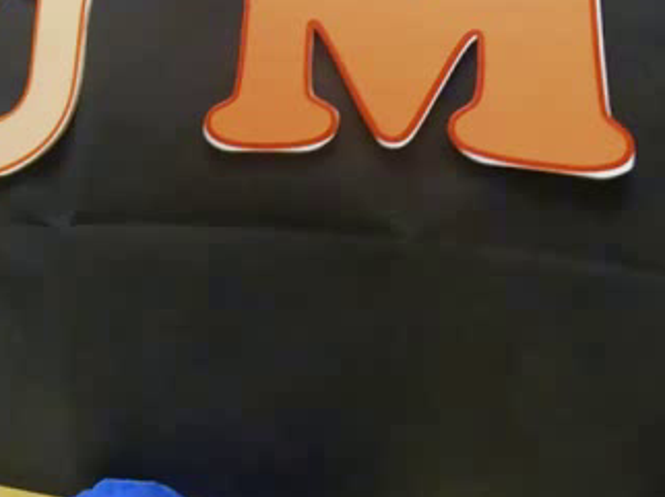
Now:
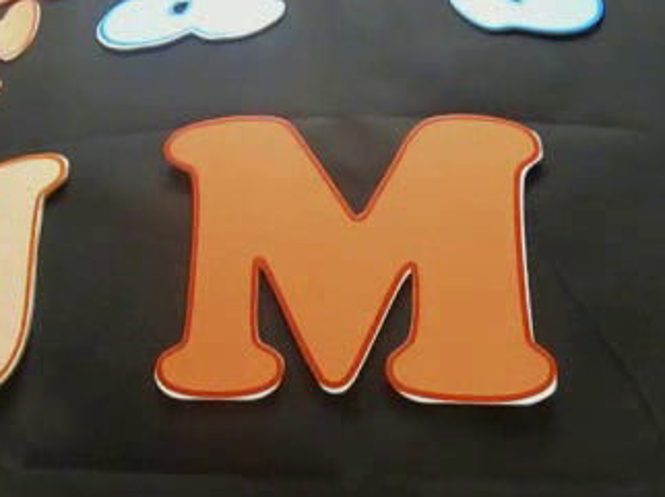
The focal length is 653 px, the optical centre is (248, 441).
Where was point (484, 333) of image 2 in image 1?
[555, 101]
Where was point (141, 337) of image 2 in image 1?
[191, 97]
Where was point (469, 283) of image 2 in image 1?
[539, 53]
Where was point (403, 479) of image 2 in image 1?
[463, 246]
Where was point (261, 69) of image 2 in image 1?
out of view
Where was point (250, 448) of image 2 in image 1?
[302, 203]
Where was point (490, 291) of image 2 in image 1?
[562, 63]
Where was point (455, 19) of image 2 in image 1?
out of view
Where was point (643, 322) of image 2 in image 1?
out of view
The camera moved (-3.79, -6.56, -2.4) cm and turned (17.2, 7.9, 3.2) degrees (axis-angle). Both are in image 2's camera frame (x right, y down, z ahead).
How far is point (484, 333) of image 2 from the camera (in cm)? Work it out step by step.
Match in image 1: (555, 101)
Lens distortion: too large to triangulate
Estimated depth: about 51.4 cm
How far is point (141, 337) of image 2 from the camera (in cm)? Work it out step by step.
Match in image 1: (191, 97)
Lens distortion: too large to triangulate
Estimated depth: about 57.7 cm
